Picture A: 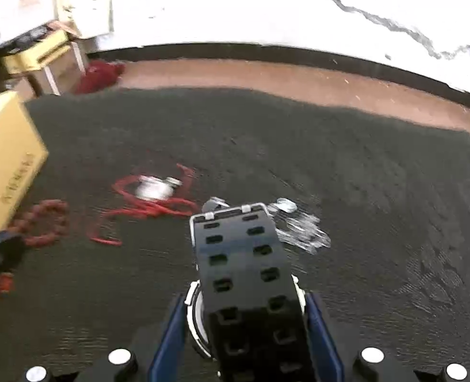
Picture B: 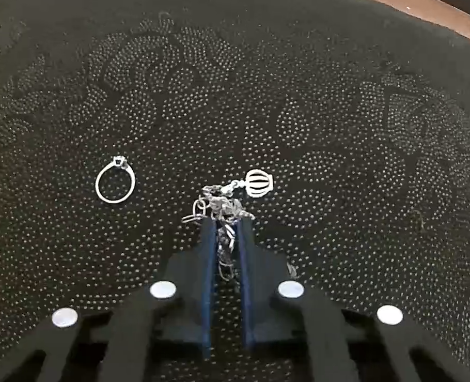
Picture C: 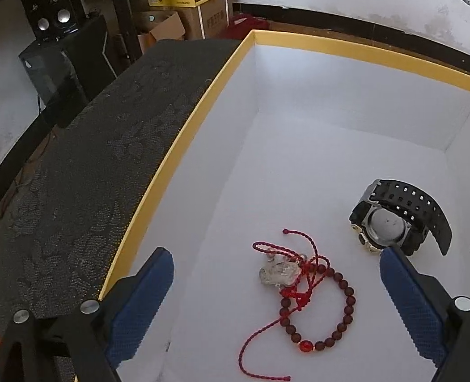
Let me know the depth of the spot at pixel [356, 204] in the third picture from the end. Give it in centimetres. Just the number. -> 27.0
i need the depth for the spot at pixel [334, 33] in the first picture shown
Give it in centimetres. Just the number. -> 126.0
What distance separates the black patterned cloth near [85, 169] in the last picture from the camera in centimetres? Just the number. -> 29.6
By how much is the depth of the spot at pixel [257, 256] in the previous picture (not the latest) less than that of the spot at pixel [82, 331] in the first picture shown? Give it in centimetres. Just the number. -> 9.6
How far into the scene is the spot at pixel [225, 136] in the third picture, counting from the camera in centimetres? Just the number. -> 22.3
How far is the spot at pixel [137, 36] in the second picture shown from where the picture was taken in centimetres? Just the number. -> 17.7
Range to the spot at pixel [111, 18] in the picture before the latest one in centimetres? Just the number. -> 18.4
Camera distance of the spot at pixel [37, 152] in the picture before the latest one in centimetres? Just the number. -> 14.0
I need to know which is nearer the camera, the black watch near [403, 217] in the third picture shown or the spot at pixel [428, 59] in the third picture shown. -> black watch near [403, 217] in the third picture shown
